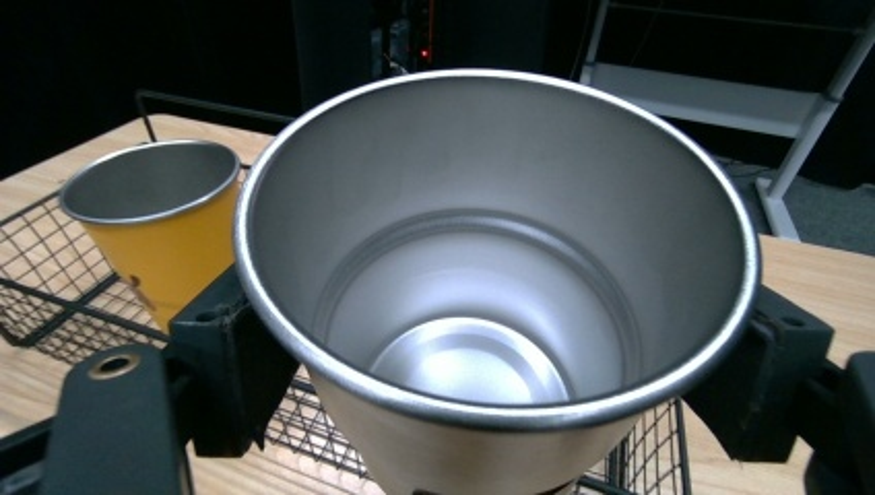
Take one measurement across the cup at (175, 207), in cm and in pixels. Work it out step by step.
True size ~ 8.2 cm
Edge pixels: (110, 261), (236, 157)
Apparent size = sqrt((236 - 110)**2 + (261 - 157)**2) = 163 px
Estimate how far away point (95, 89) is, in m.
1.161
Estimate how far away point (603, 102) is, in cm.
8.6
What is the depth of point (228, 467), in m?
0.229
